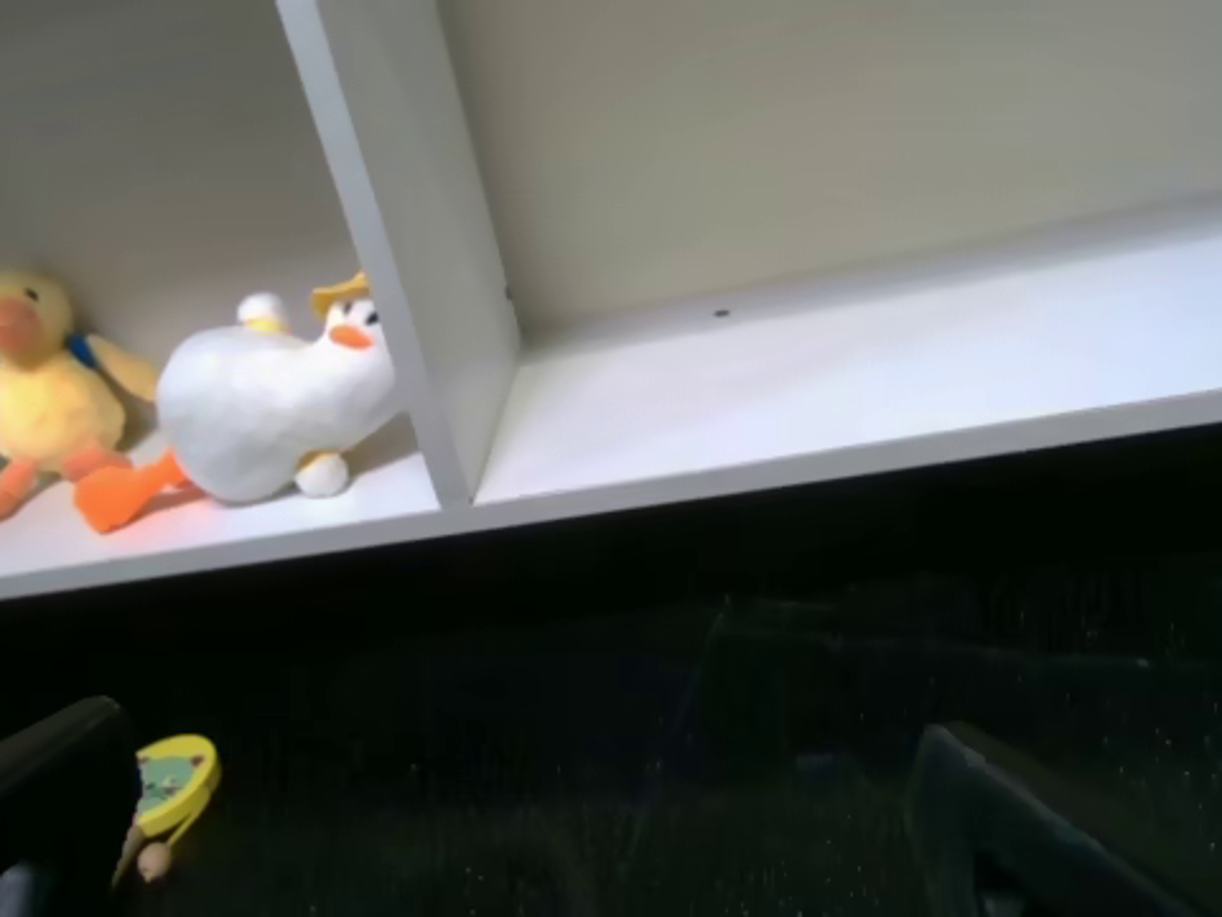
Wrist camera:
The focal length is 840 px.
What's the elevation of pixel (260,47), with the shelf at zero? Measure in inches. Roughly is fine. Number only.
7
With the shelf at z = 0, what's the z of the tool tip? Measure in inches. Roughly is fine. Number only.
3
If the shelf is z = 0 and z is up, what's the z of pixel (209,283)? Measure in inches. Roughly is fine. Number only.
3
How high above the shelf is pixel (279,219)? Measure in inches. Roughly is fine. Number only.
4
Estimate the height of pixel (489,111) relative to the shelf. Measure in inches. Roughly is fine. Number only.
5
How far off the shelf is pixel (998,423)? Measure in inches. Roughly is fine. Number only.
0
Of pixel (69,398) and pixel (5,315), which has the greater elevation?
pixel (5,315)
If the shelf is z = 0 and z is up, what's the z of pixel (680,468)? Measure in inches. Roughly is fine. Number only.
0
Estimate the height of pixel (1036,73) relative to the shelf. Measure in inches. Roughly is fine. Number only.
3
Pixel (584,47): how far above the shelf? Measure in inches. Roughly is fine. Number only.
6
